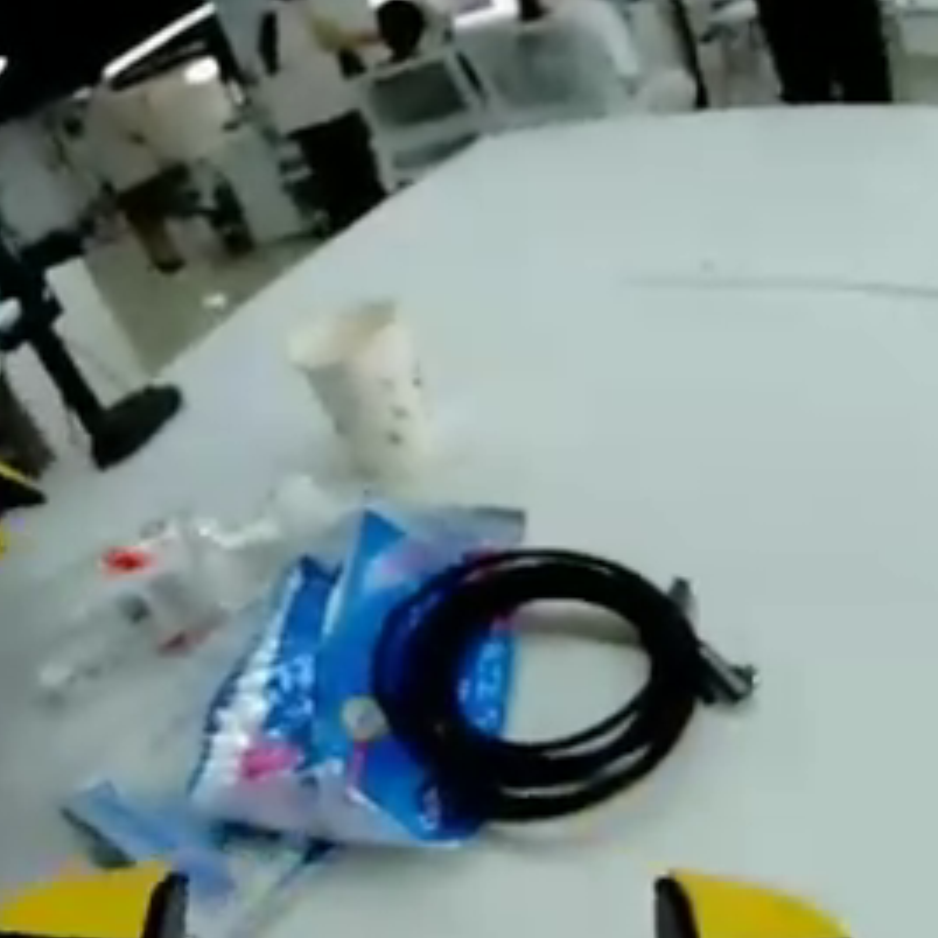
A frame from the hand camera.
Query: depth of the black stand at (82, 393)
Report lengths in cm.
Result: about 78.5 cm
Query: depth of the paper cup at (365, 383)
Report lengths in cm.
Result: about 37.9 cm
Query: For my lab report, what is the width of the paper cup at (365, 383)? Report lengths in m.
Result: about 0.052 m
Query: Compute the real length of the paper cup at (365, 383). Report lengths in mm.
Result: about 99 mm
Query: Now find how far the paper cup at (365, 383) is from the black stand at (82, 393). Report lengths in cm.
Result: about 53.8 cm
